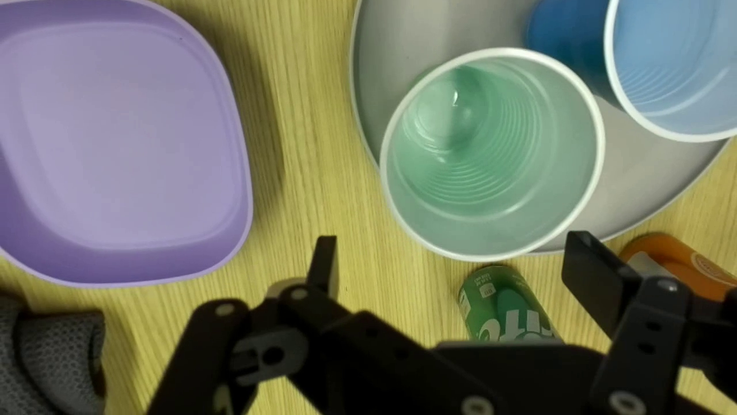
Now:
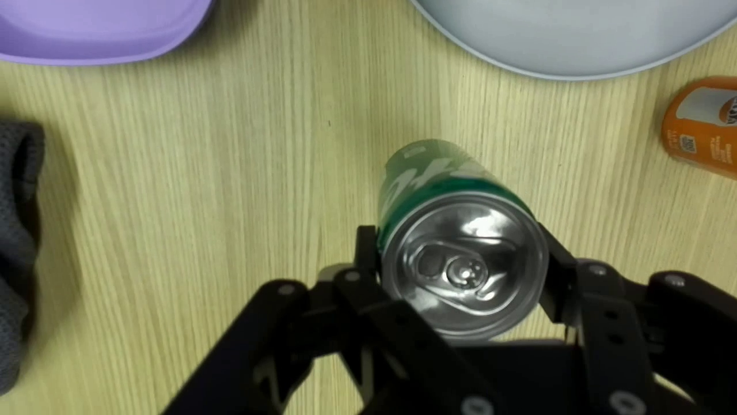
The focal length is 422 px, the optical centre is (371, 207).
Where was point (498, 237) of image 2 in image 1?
out of view
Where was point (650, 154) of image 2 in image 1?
hidden
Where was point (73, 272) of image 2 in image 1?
[137, 412]
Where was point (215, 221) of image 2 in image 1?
hidden
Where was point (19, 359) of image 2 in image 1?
out of view
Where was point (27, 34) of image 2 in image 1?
[86, 252]
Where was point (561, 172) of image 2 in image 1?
hidden
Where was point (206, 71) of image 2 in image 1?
[240, 260]
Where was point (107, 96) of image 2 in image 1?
[156, 284]
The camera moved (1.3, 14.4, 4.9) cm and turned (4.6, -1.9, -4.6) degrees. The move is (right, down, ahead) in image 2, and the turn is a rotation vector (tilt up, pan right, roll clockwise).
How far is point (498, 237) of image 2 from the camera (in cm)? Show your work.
Match in image 1: out of view, so can't triangulate
Depth by eye ~ 13.8 cm
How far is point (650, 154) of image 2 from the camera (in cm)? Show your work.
Match in image 1: hidden, so can't triangulate
Depth by eye ~ 27.4 cm
